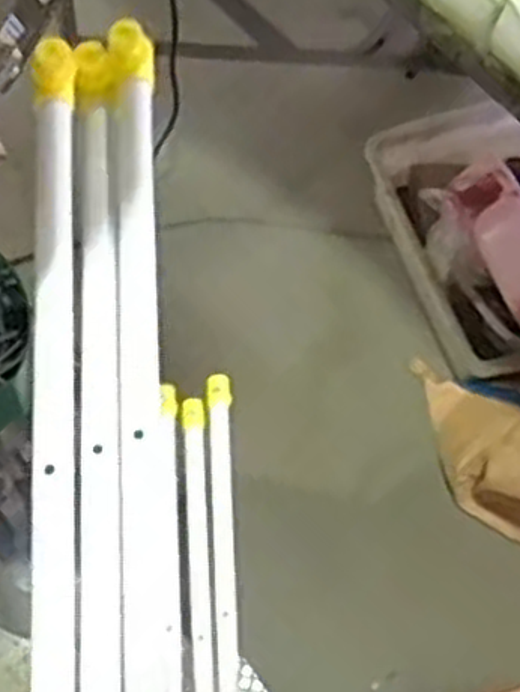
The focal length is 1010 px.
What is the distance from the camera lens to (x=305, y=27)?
2047 mm

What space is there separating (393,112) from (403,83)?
0.063m

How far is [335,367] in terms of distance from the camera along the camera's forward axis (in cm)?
164.1

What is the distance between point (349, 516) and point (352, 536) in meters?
0.031

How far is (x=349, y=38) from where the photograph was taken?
202.1cm

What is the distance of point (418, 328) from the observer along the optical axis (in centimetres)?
169.3

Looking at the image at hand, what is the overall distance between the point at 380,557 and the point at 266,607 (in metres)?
0.190

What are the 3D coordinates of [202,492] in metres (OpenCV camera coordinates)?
(-0.051, 0.128, 0.881)

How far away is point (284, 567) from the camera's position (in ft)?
4.765

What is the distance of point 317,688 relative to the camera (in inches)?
54.95

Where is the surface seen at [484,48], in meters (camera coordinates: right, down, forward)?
(0.187, -0.247, 0.850)

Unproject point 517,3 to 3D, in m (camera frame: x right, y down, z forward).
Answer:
(0.202, -0.267, 0.799)

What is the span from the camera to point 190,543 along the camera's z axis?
2.809 feet

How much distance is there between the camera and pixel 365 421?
1605 mm

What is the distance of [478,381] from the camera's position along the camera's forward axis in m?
1.570

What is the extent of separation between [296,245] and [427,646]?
67.3 centimetres
